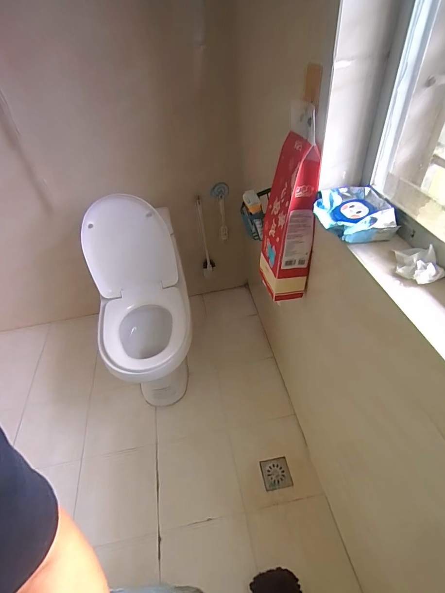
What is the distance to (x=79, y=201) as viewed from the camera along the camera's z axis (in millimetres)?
1558

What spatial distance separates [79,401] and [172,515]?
74.5cm

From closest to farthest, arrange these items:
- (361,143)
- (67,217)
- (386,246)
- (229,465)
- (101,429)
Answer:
1. (386,246)
2. (361,143)
3. (229,465)
4. (101,429)
5. (67,217)

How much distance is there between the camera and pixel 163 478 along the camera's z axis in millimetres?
1242

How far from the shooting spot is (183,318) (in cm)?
141.0

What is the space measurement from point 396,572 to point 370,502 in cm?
18.4

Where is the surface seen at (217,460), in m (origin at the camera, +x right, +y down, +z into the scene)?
(-0.021, 0.672, 1.281)

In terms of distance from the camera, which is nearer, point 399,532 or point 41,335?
point 399,532

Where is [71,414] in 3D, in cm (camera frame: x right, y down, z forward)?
(-73.8, 57.7, 152.4)

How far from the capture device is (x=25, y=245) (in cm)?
179.1

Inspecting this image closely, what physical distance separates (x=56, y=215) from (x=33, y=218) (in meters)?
0.14

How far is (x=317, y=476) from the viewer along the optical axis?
1.21 meters

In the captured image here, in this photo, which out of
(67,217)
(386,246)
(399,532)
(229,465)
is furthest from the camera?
(67,217)

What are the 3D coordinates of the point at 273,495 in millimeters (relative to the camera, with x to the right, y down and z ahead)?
(191, 741, 1162)

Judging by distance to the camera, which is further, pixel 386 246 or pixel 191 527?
pixel 191 527

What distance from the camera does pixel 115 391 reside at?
1536 mm

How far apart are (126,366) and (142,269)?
1.443ft

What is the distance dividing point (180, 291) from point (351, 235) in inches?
36.07

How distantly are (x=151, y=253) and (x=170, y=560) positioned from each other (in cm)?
111.6

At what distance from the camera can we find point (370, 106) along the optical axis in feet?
2.16

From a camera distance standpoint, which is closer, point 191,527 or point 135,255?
point 191,527

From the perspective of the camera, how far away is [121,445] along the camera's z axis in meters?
1.33

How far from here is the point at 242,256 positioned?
190.8cm
